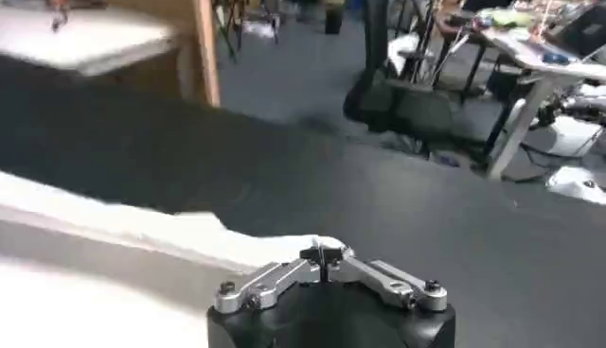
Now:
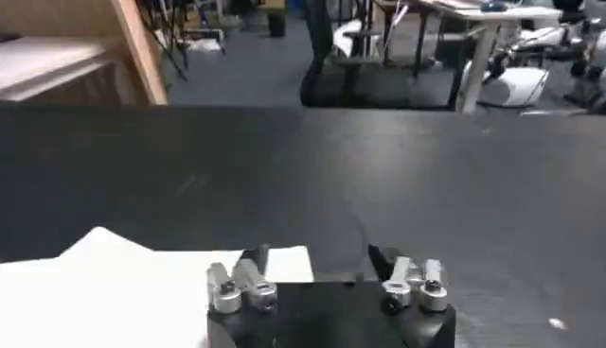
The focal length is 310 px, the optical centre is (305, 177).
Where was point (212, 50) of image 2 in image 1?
[266, 36]
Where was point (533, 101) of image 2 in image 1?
[580, 155]
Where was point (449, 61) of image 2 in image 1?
[499, 95]
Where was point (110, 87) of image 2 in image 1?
[171, 66]
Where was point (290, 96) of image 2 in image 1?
[335, 99]
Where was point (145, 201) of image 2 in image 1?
[200, 207]
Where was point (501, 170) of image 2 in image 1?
[516, 249]
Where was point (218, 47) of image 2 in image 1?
[272, 34]
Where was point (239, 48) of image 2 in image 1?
[292, 39]
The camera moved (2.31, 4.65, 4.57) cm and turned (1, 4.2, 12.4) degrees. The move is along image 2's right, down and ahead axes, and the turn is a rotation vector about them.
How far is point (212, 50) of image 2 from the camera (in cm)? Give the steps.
In image 1: (266, 36)
Lens distortion: small
With the camera's turn undone = (266, 36) rotated by (-1, -4.2, -12.4) degrees = (214, 54)
Shift in y = 54 - 50 = 4 px, too small to triangulate
Estimated depth ≈ 435.1 cm
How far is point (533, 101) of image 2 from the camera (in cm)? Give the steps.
In image 1: (580, 155)
Lens distortion: small
With the camera's turn undone = (580, 155) rotated by (-1, -4.2, -12.4) degrees = (532, 109)
Shift in y = 109 - 101 = 8 px, too small to triangulate
Estimated depth ≈ 236.4 cm
